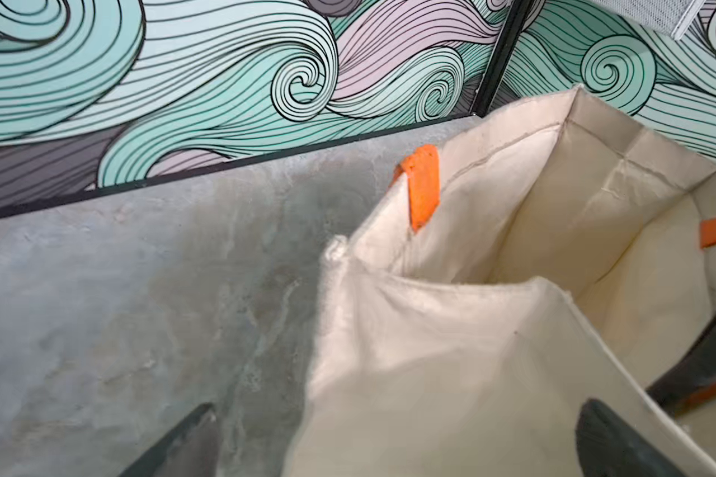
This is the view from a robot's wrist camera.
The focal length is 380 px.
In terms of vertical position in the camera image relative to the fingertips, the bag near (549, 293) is further up.
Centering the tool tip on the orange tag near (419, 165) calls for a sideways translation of 0.01m right.
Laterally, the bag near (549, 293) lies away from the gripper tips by 0.05m right.
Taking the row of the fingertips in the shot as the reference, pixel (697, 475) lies below it.
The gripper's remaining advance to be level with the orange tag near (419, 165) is 0.12m.
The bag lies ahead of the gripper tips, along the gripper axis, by 0.04m.
